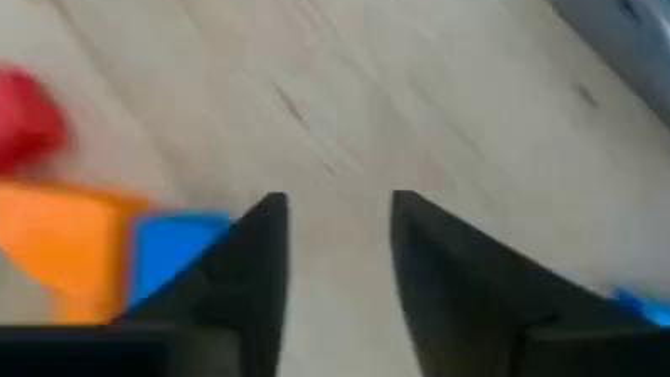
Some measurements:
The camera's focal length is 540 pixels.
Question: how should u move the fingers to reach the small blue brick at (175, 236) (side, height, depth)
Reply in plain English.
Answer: The fingertips will meet the small blue brick at (175, 236) after a gripper-frame move of 5.2 centimetres to the left, 5.6 centimetres down and 7.8 centimetres forward.

